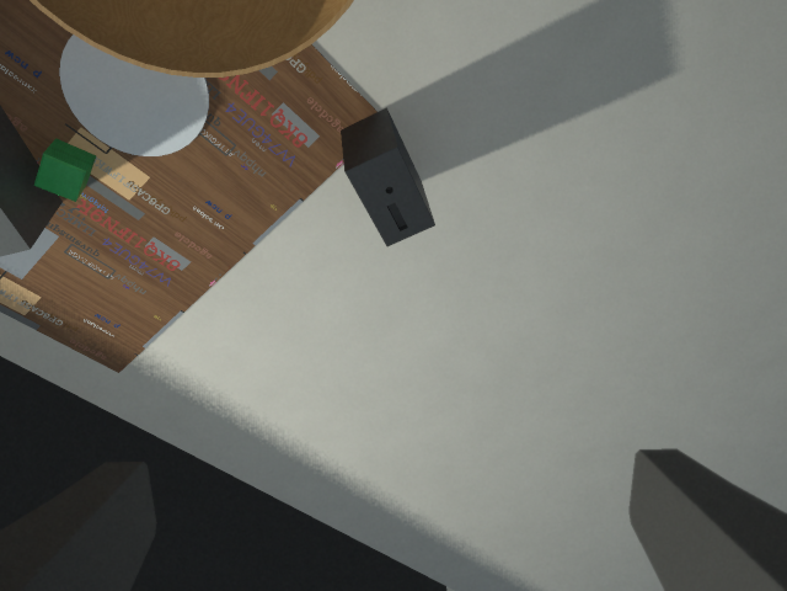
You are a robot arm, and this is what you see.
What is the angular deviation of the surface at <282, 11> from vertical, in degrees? 28 degrees
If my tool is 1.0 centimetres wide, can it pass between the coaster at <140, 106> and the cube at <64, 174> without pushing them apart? Yes
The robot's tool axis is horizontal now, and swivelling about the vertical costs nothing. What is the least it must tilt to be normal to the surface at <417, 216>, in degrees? 90 degrees
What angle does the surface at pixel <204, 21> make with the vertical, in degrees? 32 degrees
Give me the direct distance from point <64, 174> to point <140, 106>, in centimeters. 7.5 centimetres
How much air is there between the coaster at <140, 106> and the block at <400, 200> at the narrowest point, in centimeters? 10.0 centimetres
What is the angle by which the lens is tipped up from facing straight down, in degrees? 38 degrees
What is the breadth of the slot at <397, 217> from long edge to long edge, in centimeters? 0.7 centimetres
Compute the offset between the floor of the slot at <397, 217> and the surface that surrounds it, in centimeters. 0.6 centimetres
